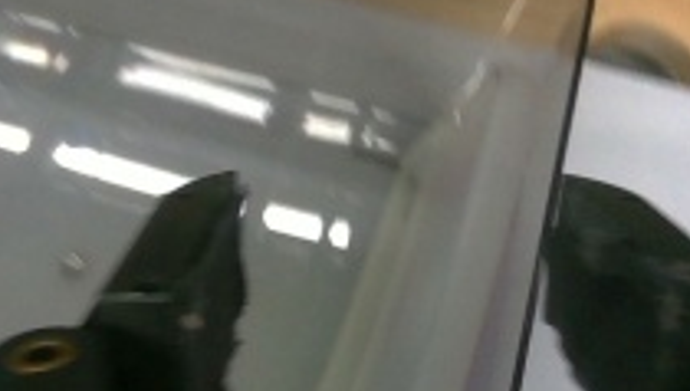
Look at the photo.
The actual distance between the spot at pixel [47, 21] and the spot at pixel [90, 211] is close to three inches.
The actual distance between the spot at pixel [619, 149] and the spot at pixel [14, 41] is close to eight inches.
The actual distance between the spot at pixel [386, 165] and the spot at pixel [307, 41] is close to two inches.
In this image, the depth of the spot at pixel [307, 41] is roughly ten inches.
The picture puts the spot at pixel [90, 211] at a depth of nine inches.
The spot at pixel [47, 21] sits ten inches from the camera.
